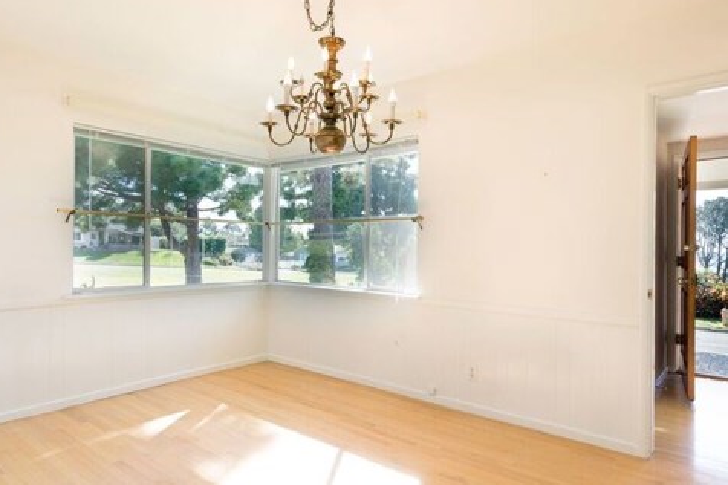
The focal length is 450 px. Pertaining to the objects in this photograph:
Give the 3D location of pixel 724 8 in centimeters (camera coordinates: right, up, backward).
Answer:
(204, 133, -252)

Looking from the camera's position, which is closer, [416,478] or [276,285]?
[416,478]

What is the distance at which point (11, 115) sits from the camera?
10.9 feet

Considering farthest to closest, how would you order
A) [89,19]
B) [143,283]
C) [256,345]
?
[256,345], [143,283], [89,19]

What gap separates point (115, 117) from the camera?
383 centimetres

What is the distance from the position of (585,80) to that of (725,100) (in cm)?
144

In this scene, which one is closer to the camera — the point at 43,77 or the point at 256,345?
the point at 43,77

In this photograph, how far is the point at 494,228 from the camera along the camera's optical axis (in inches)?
133

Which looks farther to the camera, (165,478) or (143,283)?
(143,283)

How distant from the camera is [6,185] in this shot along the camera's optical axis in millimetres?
3287

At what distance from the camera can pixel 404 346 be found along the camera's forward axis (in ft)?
12.8

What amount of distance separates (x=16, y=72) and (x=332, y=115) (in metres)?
2.70

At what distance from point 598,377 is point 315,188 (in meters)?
3.13

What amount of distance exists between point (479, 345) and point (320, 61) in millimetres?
2527

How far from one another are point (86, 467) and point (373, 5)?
10.4 feet

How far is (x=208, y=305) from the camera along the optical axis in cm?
462

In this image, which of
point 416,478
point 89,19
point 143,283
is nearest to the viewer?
point 416,478

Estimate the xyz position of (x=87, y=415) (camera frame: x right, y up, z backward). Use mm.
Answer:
(-2075, -1304, -3411)

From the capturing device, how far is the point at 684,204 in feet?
13.2

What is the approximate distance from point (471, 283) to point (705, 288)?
181 inches

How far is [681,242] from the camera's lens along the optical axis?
14.1 ft

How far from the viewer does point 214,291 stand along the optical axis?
4.68 m

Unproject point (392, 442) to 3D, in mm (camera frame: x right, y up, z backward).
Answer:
(188, -1319, -2933)
